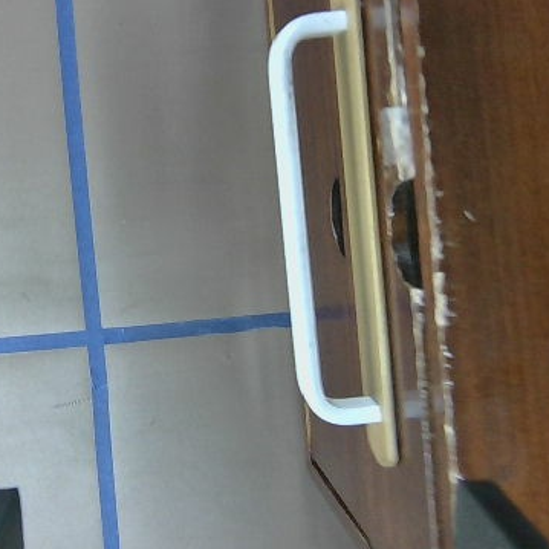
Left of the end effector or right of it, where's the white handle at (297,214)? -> Right.
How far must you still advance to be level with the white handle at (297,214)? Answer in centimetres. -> 13.4 cm.
